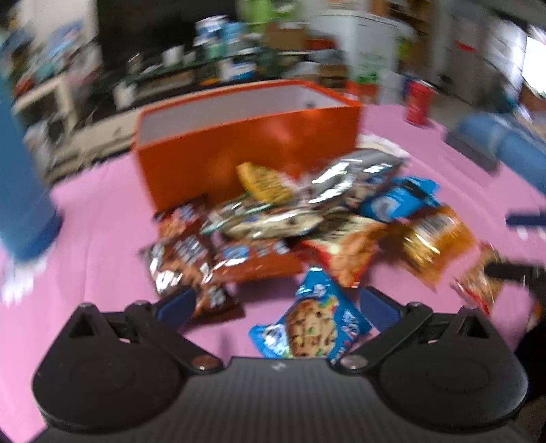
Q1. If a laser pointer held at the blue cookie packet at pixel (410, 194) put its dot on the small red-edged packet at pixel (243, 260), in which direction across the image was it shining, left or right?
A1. Left.

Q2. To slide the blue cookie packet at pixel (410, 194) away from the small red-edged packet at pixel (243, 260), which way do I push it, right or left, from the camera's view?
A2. Right.

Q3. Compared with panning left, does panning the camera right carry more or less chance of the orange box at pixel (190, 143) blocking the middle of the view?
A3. Less.

